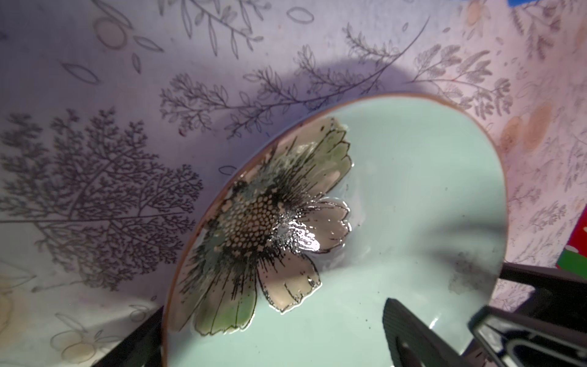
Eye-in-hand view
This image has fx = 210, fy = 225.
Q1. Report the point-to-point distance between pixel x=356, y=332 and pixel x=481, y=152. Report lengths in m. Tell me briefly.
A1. About 0.127 m.

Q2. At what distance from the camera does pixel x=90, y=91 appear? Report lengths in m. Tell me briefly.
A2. 0.064 m from the camera.

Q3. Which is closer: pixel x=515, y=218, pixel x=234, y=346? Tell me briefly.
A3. Pixel x=234, y=346.

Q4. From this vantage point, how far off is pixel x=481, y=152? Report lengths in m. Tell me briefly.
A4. The camera is 0.105 m from pixel x=481, y=152.

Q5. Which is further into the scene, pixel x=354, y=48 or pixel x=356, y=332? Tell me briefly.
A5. Pixel x=356, y=332 is further.

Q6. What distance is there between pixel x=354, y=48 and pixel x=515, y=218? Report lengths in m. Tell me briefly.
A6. I'd say 0.260 m.

